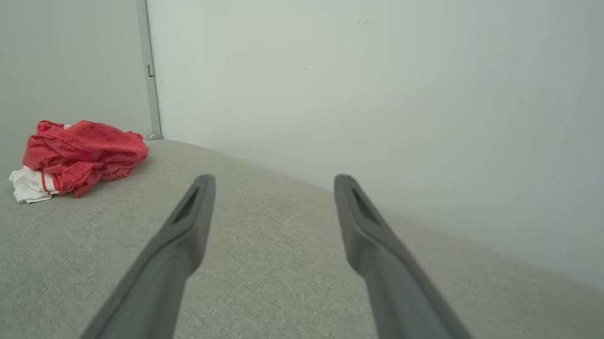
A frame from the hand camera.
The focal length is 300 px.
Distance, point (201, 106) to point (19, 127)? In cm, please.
44.0cm

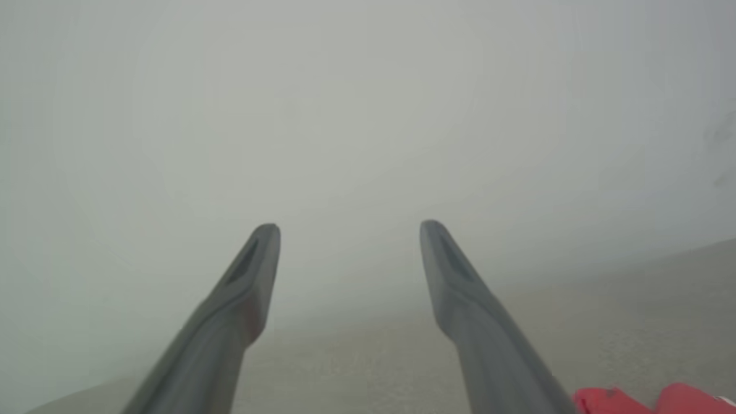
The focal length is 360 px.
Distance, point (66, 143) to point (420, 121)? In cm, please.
48.6cm

